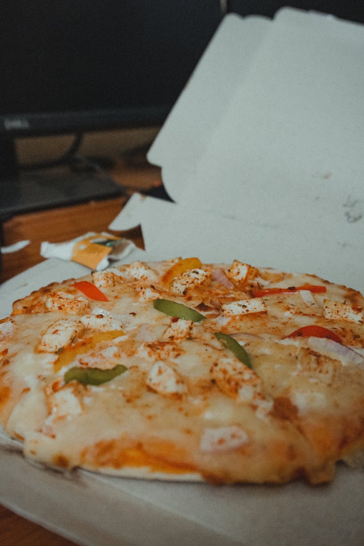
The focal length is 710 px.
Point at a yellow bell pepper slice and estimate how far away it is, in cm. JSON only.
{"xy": [84, 347], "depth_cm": 37.4}
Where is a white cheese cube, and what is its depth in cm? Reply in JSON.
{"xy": [223, 439], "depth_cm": 32.2}
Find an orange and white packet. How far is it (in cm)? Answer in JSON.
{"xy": [89, 250], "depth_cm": 51.0}
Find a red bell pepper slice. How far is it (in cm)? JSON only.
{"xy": [289, 289], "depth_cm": 43.8}
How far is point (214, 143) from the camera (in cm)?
58.2
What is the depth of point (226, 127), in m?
0.58
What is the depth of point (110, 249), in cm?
50.7
